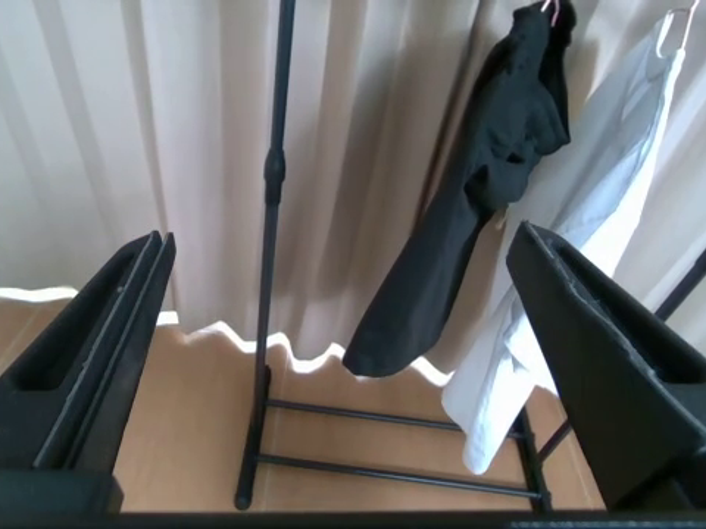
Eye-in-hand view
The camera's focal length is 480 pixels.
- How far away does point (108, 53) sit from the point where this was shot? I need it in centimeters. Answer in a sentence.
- Point (108, 53) is at a depth of 92.2 centimeters.
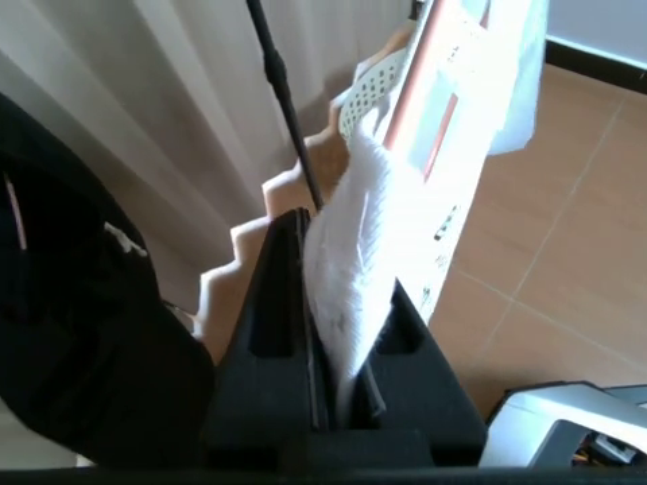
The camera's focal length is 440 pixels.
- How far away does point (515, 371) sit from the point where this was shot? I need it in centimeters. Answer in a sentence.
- Point (515, 371) is at a depth of 117.6 centimeters.
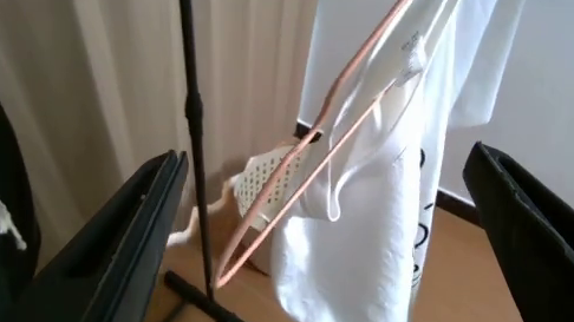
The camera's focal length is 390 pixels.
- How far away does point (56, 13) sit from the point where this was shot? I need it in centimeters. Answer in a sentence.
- Point (56, 13) is at a depth of 75.1 centimeters.
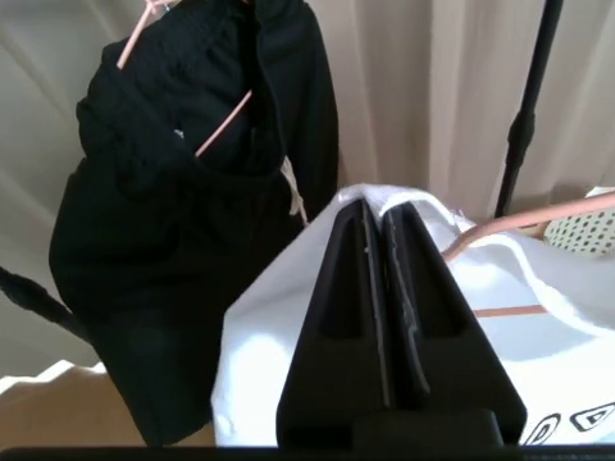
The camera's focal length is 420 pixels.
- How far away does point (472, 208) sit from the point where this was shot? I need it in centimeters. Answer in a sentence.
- Point (472, 208) is at a depth of 126.5 centimeters.
